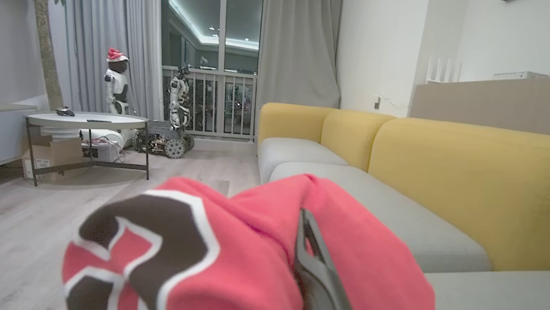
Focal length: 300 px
Q: the depth at the surface at (161,45)?
a) 765 cm
b) 1526 cm
c) 383 cm
d) 3043 cm
A: c
Q: the depth at the surface at (43,269)?
a) 120 cm
b) 27 cm
c) 57 cm
d) 13 cm
A: a
Q: the depth at the surface at (387,107)?
a) 511 cm
b) 1100 cm
c) 237 cm
A: c
Q: the depth at the surface at (122,15)?
a) 70 cm
b) 351 cm
c) 120 cm
d) 205 cm
A: b
Q: the depth at the surface at (87,96)?
a) 343 cm
b) 94 cm
c) 179 cm
A: a
